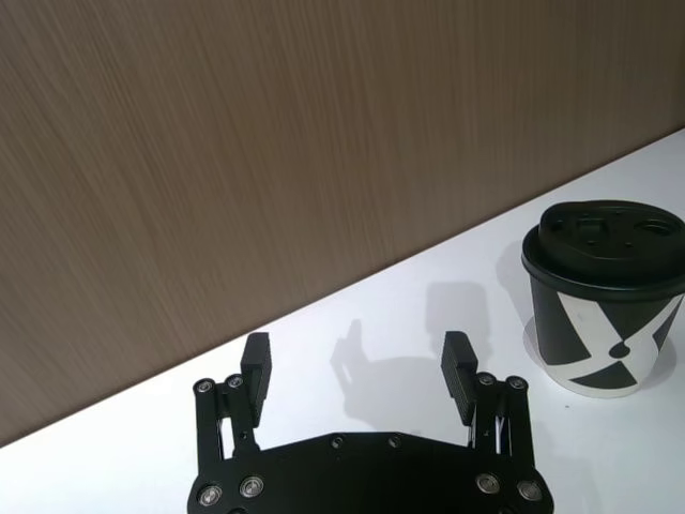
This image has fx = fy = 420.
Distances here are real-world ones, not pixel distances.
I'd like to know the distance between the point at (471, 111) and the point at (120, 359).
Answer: 39.9 centimeters
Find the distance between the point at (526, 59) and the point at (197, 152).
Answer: 34.2 centimeters
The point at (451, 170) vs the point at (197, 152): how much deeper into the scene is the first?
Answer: 12.2 centimeters
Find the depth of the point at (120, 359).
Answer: 35.0 centimeters
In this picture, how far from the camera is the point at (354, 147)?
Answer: 37.7 centimeters
